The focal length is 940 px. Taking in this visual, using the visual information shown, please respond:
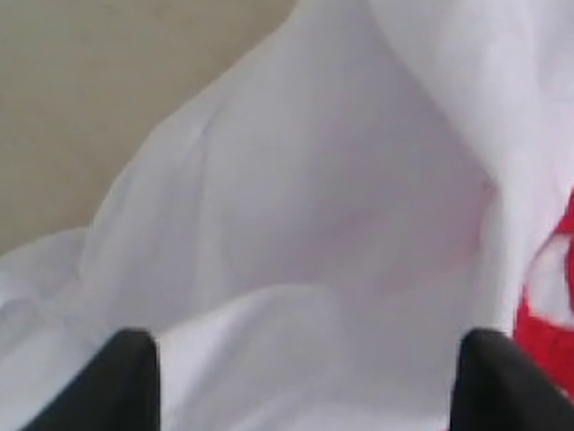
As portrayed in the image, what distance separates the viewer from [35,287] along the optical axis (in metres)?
0.21

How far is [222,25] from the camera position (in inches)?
8.28

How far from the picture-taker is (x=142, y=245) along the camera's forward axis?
0.20 meters

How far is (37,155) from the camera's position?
218 mm

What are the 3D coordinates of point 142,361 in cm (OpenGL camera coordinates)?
(-1.6, -1.6, -10.5)

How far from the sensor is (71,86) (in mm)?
219

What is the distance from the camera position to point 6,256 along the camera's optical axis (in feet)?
0.70

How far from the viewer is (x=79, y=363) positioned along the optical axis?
20.2 centimetres

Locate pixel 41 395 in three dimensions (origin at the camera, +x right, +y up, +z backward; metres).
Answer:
(-0.052, -0.038, -0.204)

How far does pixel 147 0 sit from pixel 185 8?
1.0 centimetres

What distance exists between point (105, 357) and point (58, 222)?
0.11 metres

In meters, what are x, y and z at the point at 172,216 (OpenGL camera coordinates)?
(-0.024, 0.000, -0.199)

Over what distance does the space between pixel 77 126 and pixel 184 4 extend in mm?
37

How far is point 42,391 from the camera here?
8.03 inches

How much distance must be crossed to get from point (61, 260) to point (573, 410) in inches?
5.38

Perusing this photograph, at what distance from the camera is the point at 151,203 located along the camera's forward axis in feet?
0.66

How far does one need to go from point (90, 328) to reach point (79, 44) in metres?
0.07
